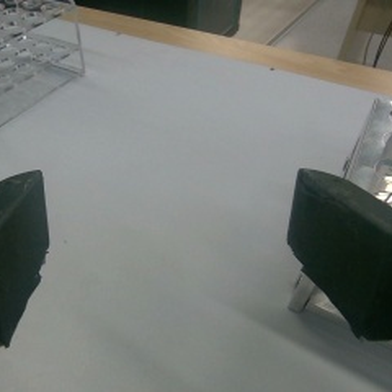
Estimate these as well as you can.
What's the camera's distance to the metal rack at column 379, row 155? (in m) Digits only. 0.175
the surface at column 281, row 317 further from lens than the surface at column 265, row 209 No.
Please estimate how far the surface at column 105, row 178 lies from the metal rack at column 379, row 155. (in m) Digits only. 0.170
In the actual world, the surface at column 265, row 209 is how far from the surface at column 281, row 317? (in m) Digits only. 0.076
Depth estimate for the surface at column 105, row 178, please. (in m) Digits only. 0.255
